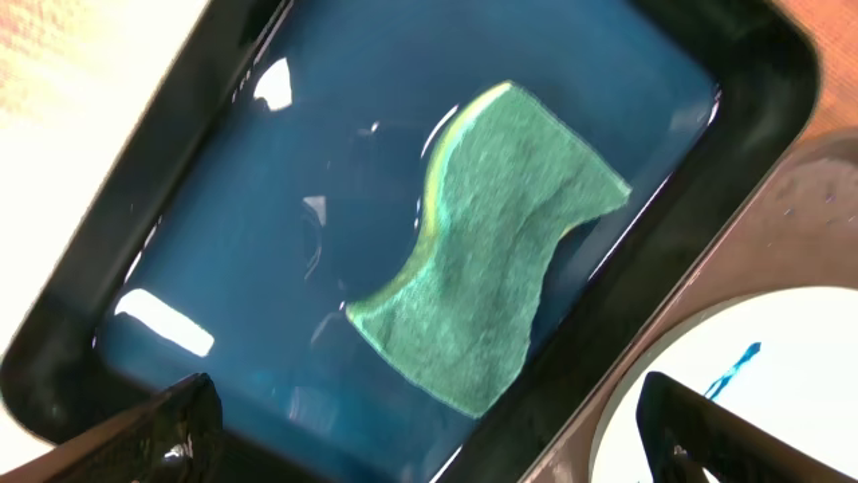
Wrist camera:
Prompt: Horizontally in the photo, is the path from the green sponge to the wet dark tray at (63, 391) to the right or to the left? Return JSON.
Response: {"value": "left"}

Prompt: With respect to the picture, does the wet dark tray at (63, 391) head down or up to reach the green sponge? Return JSON.
Response: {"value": "up"}

